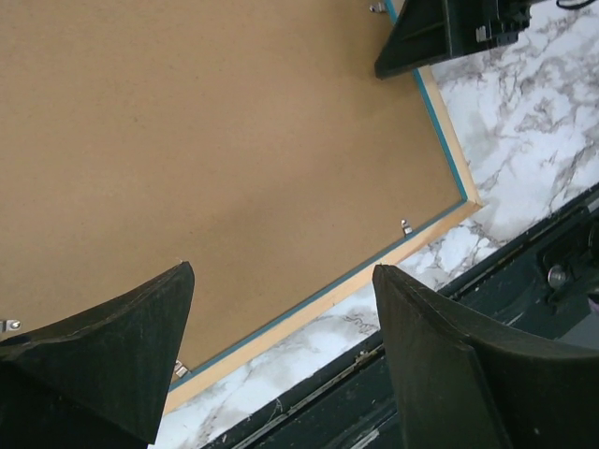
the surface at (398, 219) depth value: 37.0 centimeters
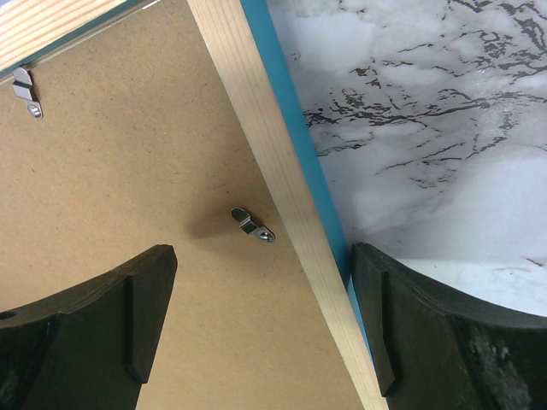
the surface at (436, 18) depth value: 9.4 centimeters
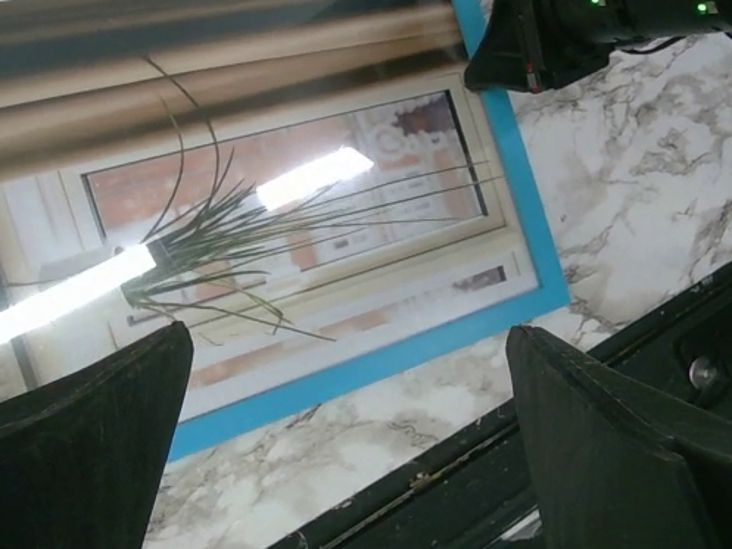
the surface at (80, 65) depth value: 37.3 centimeters
